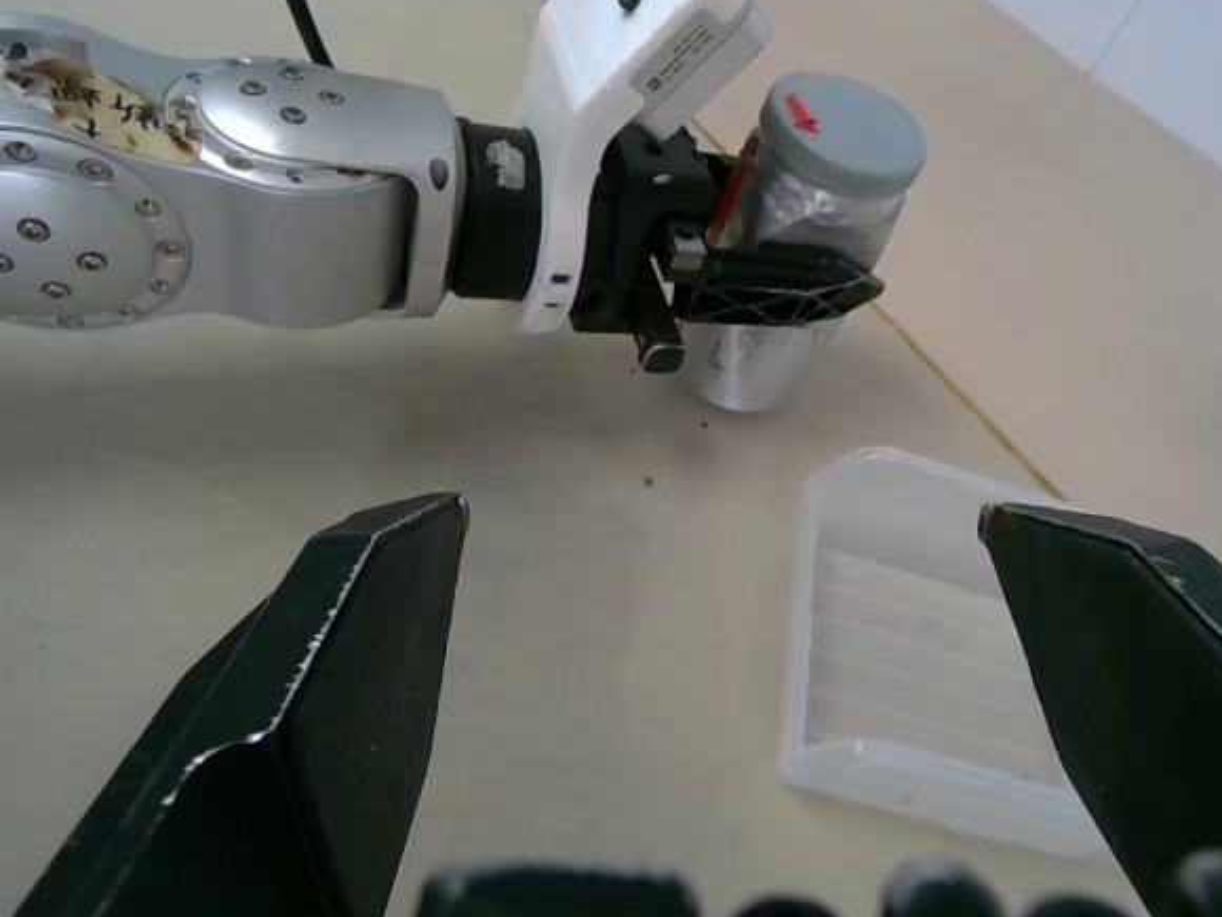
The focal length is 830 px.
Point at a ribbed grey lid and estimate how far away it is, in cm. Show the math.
Pixel: (839, 131)
Opposite edges: (767, 98), (918, 173)
Span in pixels = √((918 − 767)² + (173 − 98)²) = 169 px
True span ≈ 5.1 cm
Depth = focal length × true span / span in pixels = 830 × 5.1 / 169 = 25.0 cm
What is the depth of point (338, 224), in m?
0.198
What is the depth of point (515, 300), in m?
0.243
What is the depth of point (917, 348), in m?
0.371
